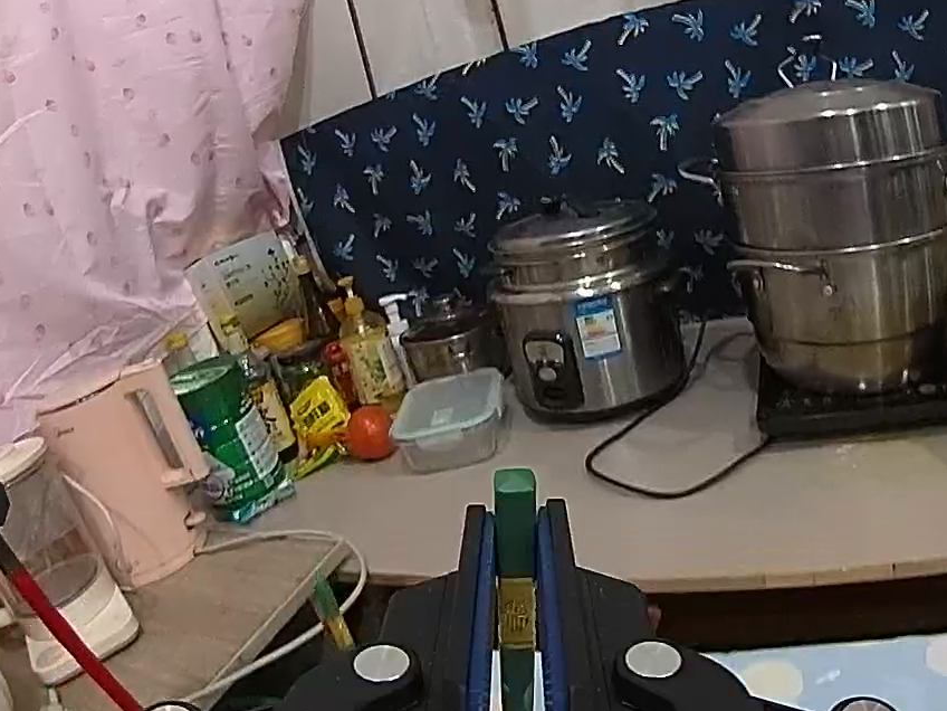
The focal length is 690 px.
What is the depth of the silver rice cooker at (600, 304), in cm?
90.8
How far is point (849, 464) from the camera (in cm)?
66.8
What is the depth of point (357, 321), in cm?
112.7
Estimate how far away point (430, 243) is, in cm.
126.3
